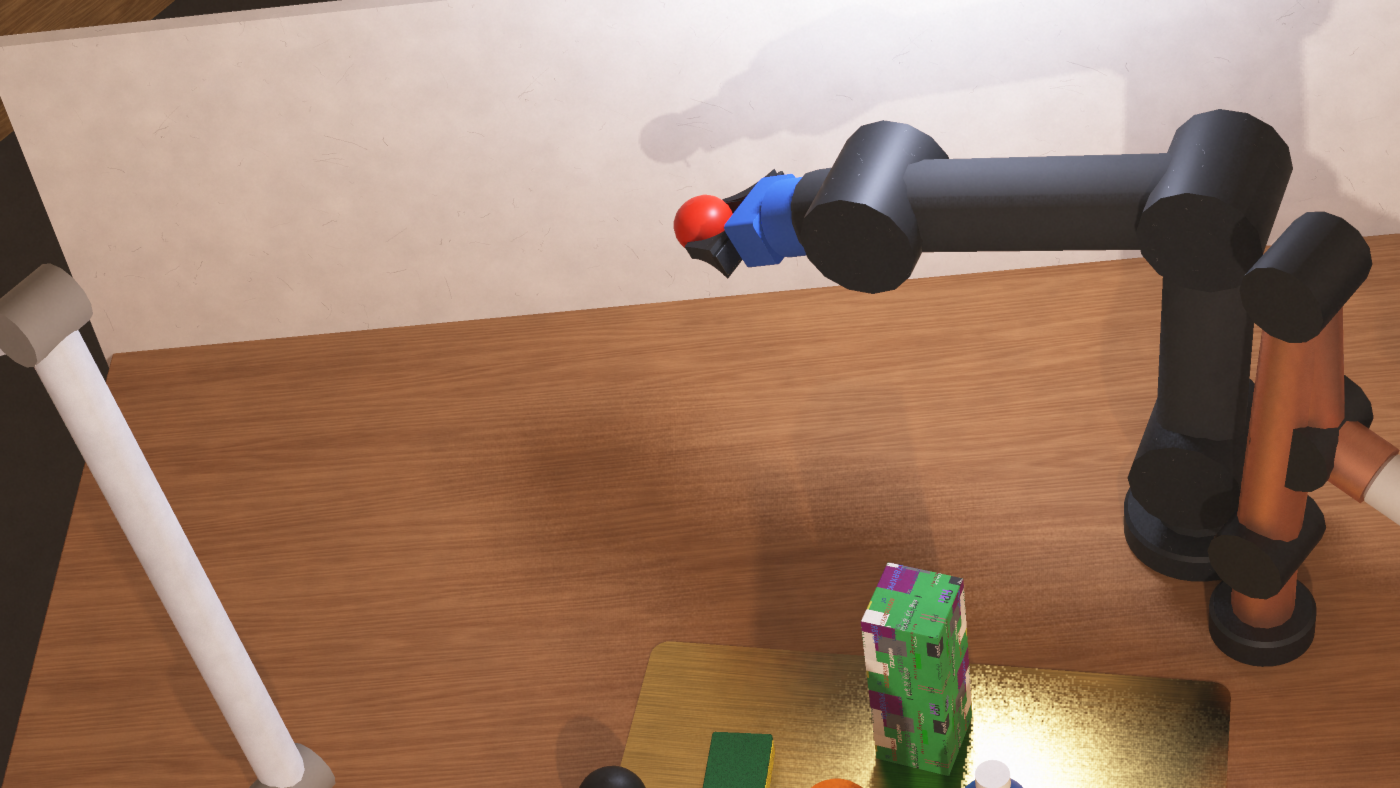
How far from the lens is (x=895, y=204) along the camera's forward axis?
2125mm

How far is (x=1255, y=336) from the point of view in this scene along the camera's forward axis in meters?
2.560

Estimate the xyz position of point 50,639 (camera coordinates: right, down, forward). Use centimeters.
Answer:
(-66.7, 25.2, 245.4)

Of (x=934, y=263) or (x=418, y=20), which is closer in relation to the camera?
(x=418, y=20)

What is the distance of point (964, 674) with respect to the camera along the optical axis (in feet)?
7.135

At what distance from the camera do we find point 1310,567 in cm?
232.0

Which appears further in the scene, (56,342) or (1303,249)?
(1303,249)

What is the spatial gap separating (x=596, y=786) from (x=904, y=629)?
319 millimetres

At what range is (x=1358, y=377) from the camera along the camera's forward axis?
2497 mm

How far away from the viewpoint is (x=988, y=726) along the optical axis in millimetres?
2226

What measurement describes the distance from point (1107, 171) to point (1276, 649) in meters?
0.487

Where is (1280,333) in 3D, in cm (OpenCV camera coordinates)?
(47.3, -4.9, 194.9)

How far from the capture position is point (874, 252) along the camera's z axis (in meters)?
2.151

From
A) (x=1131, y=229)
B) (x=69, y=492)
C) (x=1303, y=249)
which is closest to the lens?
(x=1303, y=249)

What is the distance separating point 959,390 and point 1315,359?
62.1 centimetres

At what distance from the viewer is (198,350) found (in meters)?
2.754

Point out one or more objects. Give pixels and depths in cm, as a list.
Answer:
- box (918, 667): 209.5 cm

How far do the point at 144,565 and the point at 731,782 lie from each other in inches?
22.78
